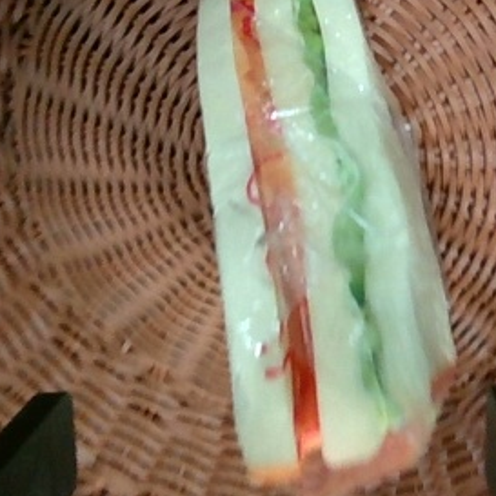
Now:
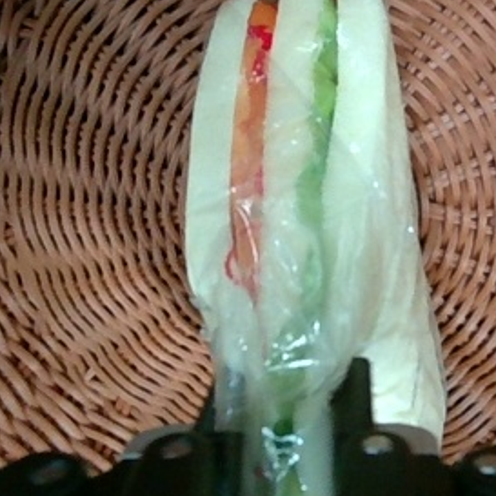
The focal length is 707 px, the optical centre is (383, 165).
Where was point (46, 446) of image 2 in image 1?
[96, 413]
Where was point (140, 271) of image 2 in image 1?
[155, 248]
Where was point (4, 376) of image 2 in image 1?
[51, 357]
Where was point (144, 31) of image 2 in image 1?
[126, 31]
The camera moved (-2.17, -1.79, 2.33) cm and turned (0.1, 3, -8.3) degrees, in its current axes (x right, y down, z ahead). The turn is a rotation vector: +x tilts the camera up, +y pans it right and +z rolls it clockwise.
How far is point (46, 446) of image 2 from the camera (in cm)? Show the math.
In image 1: (96, 413)
Lens distortion: small
Corrected for the turn = (96, 413) rotated by (-0.1, -3, 8.3) degrees = (18, 373)
Disparity in y = 373 − 446 = -73 px
Pixels from centre = 373 − 165 = 208 px
Depth = (focal length × move down − pixels from centre × move ahead) / disparity = (707 × (-1.79) − 208 × 2.33) / (-73) = (-1265.53 − 484.64) / (-73) = -1750.17 / (-73) = 24.0 cm
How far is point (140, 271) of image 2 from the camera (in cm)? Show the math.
In image 1: (155, 248)
Lens distortion: small
Corrected for the turn = (155, 248) rotated by (-0.1, -3, 8.3) degrees = (104, 214)
Disparity in y = 214 − 271 = -57 px
Pixels from centre = 214 − 165 = 49 px
Depth = (focal length × move down − pixels from centre × move ahead) / disparity = (707 × (-1.79) − 49 × 2.33) / (-57) = (-1265.53 − 114.17) / (-57) = -1379.7 / (-57) = 24.2 cm
